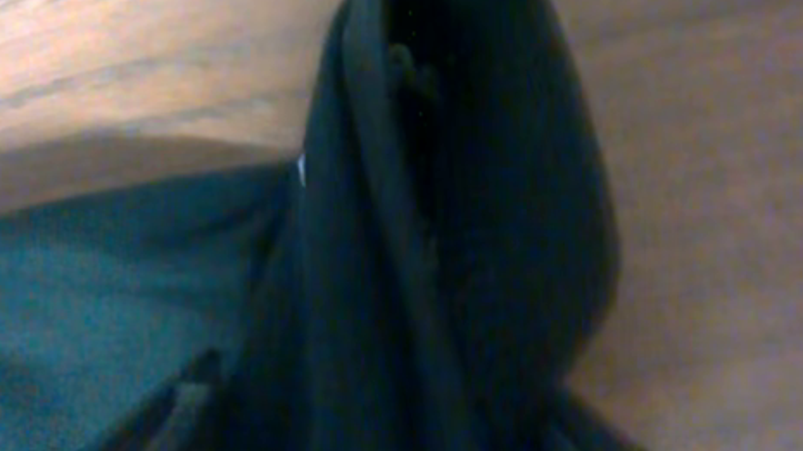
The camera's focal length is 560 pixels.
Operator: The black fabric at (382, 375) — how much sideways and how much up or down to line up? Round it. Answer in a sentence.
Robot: For a straight-on approach to the black fabric, shift the end effector 0 centimetres to the right and 1 centimetre up.
